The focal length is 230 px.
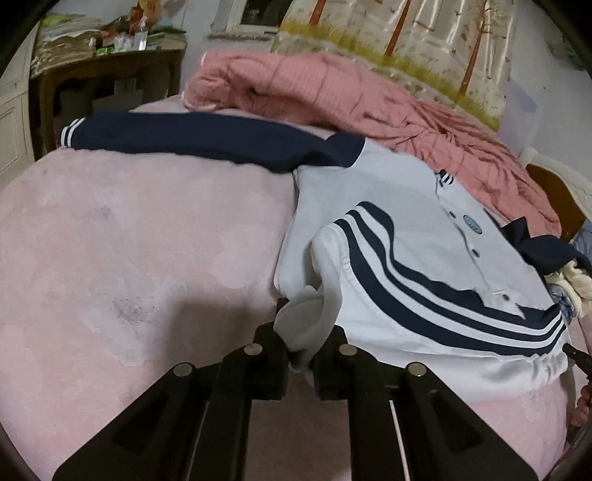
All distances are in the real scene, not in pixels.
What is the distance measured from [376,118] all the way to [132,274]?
0.645 m

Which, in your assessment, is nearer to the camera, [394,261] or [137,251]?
[137,251]

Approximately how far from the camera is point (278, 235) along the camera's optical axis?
7.50 inches

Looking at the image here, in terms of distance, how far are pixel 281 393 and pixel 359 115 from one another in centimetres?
61.7

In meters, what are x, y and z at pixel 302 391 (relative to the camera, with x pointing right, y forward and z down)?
(0.004, 0.106, 0.078)

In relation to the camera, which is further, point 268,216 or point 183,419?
point 268,216

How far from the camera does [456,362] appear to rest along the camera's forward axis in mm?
126

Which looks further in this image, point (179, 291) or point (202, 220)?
point (202, 220)

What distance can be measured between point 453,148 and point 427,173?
296mm

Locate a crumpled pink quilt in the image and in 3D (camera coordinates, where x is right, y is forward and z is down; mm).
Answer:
(352, 99), at (146, 477, -374)

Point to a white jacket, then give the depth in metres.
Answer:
(425,259), 0.215 metres

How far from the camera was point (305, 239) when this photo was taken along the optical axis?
17.9 centimetres

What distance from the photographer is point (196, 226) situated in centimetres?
17.5

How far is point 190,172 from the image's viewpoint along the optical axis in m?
0.233

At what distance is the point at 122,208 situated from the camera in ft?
0.541

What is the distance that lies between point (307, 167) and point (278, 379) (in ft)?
0.883

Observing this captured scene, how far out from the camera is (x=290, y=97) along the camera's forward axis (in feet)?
1.501

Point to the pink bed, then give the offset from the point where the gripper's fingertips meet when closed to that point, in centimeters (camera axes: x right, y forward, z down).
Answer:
[129,241], offset (-12.8, 1.3, -4.0)

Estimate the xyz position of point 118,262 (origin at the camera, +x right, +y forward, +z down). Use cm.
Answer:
(-12.6, 12.7, 1.1)

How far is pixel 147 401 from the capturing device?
0.046 m

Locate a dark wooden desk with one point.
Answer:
[105,65]
